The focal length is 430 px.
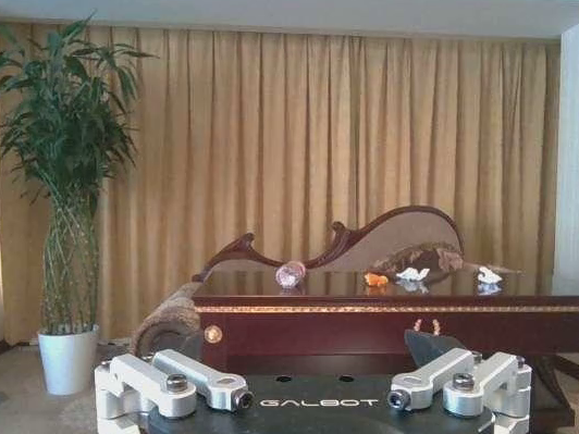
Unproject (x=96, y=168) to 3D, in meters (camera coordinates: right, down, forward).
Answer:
(-1.071, -0.271, 2.371)

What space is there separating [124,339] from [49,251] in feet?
3.349

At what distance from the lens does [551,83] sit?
3.399 metres

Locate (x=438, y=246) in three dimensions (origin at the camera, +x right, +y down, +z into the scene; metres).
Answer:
(0.856, 0.171, 2.473)

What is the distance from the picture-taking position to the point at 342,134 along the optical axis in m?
3.204

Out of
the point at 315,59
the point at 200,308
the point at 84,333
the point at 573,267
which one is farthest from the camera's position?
the point at 315,59

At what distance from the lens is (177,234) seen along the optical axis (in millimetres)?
3159

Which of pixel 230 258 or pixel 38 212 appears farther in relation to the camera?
pixel 38 212

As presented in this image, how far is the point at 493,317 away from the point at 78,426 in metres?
1.919

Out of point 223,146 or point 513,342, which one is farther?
point 223,146

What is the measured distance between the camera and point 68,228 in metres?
2.403

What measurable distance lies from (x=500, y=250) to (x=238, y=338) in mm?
2824

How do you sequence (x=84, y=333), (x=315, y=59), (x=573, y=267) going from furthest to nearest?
(x=315, y=59), (x=573, y=267), (x=84, y=333)

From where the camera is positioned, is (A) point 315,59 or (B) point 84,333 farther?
(A) point 315,59

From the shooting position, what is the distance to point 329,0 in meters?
2.584

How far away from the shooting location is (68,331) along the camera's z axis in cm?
249.0

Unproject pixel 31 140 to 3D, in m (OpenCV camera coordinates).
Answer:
(-1.429, -0.421, 2.359)

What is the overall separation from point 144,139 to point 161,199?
0.450 meters

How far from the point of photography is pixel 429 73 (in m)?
3.335

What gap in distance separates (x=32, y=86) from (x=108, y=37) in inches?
38.54

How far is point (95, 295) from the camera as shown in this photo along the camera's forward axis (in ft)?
8.356

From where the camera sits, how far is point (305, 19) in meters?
2.893

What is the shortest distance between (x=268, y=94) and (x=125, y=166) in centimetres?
116.9
